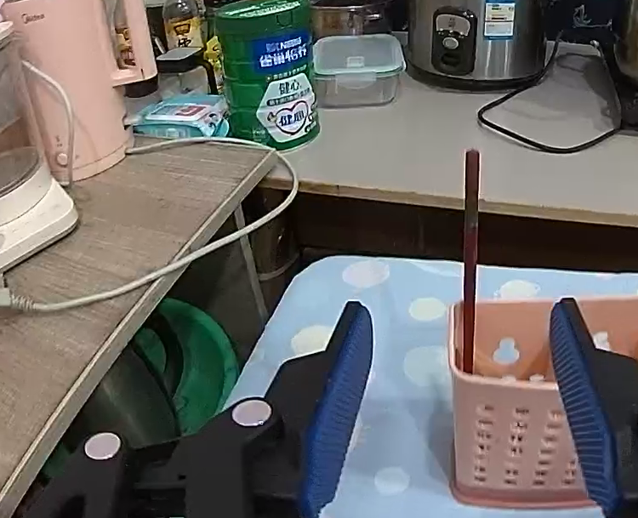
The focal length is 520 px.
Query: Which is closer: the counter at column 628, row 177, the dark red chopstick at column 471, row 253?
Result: The dark red chopstick
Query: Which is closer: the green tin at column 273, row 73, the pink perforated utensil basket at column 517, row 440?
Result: The pink perforated utensil basket
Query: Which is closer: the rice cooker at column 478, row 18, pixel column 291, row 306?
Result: Pixel column 291, row 306
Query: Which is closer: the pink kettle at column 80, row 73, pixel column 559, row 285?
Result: Pixel column 559, row 285
